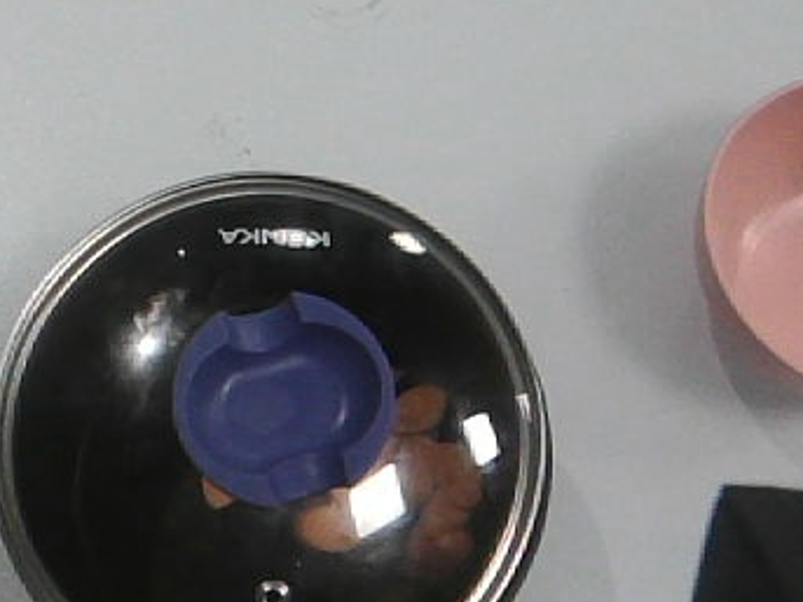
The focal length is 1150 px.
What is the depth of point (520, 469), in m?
0.35
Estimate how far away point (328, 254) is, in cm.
37.3
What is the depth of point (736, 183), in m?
0.45
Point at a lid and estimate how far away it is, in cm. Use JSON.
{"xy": [270, 436], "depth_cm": 30.6}
